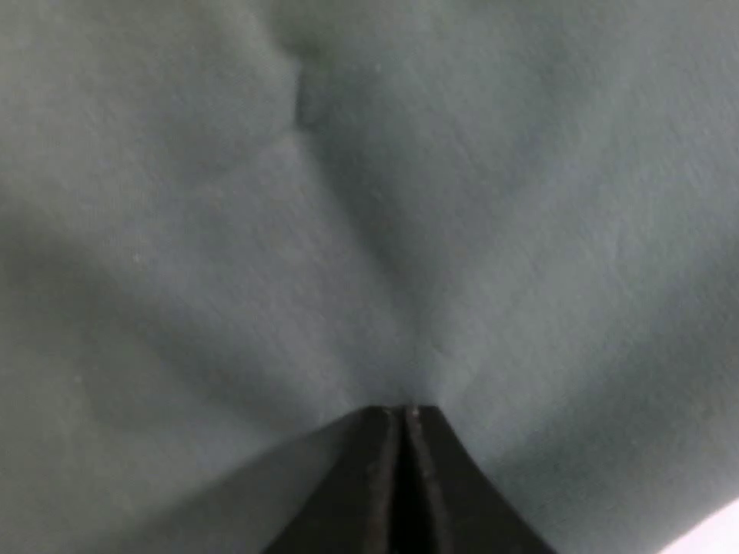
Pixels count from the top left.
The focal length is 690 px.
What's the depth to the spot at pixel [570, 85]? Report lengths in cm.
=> Around 10.3 cm.
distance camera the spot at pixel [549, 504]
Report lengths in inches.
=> Around 4.7 in.
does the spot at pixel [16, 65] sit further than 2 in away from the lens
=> Yes.
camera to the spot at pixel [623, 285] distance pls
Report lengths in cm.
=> Around 11.2 cm.
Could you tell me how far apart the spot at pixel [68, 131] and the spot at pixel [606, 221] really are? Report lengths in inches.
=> Around 3.2 in.
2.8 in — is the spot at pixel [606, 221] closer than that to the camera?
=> No.
